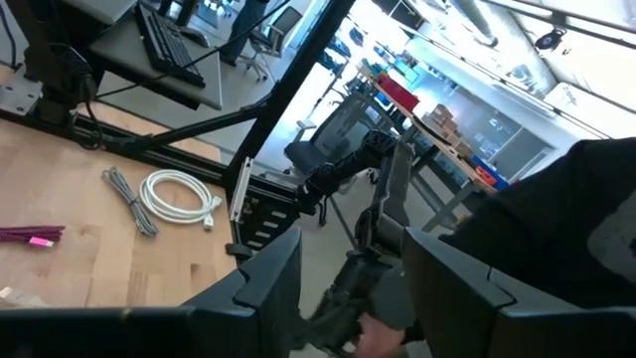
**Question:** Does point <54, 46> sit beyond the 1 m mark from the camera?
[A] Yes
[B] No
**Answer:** B

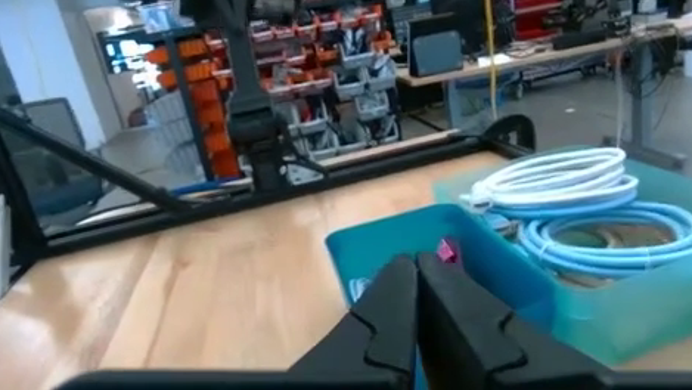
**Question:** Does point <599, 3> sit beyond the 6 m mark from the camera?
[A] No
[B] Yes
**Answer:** A

